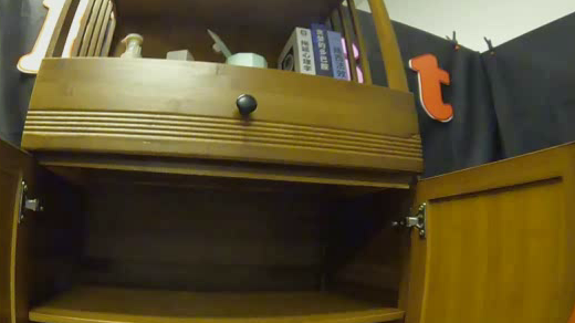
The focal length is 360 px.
Prompt: Looking at this photo, what's the depth of the bare inner shelf near (x=213, y=309)? Report lengths in cm.
Response: 49

Prompt: Looking at this photo, what's the depth of the wooden shoe cabinet near (x=213, y=118)? Report lengths in cm.
Response: 42

Prompt: Looking at this photo, what's the depth of the point at (x=296, y=89)? Report lengths in cm.
Response: 48

Prompt: Looking at this photo, what's the depth of the point at (x=427, y=82)? Report lengths in cm.
Response: 112

Prompt: Looking at this photo, what's the depth of the point at (x=443, y=53)? Report lengths in cm.
Response: 121

